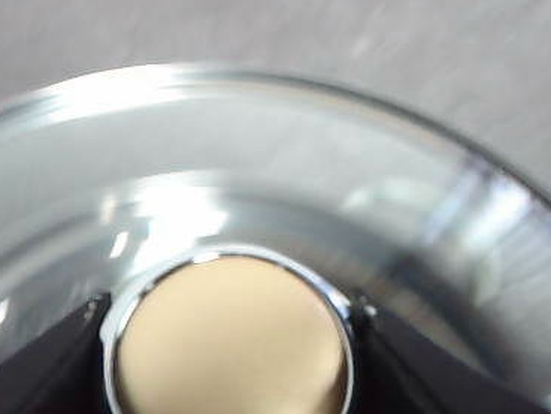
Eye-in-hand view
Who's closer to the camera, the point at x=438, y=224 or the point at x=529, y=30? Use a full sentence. Between the point at x=529, y=30 and the point at x=438, y=224, the nearer to the camera turns out to be the point at x=438, y=224.
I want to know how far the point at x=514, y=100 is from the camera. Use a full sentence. Along the camera's viewing axis, the point at x=514, y=100 is 50.2 centimetres out.
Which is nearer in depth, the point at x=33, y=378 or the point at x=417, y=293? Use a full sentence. Out of the point at x=33, y=378 and the point at x=417, y=293, closest to the camera is the point at x=33, y=378.
